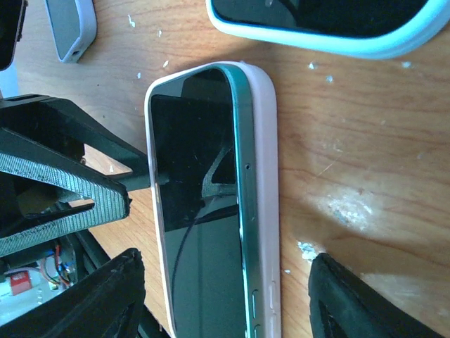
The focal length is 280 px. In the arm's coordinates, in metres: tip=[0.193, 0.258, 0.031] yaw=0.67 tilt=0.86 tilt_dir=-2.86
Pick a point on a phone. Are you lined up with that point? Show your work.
Phone: pixel (211, 113)
Where the gripper would land if lowered vertically: (241, 255)
Offset right in the picture ≈ -0.011 m
Offset up in the picture ≈ 0.051 m
Picture right, in the arm's axes = (cos(yaw), sin(yaw)) = (cos(0.67), sin(0.67)) = (0.784, 0.621)
Picture up, in the arm's axes = (-sin(yaw), cos(yaw)) = (-0.621, 0.784)
Move = offset right × picture right + offset up × picture up = -0.011 × (0.784, 0.621) + 0.051 × (-0.621, 0.784) = (-0.040, 0.033) m
New position = tip + move = (0.193, 0.258) + (-0.040, 0.033) = (0.153, 0.291) m
Distance to move = √((-0.040)² + 0.033²) = 0.052 m
Lined up (within 0.02 m)? 0.052 ≥ 0.02, so no
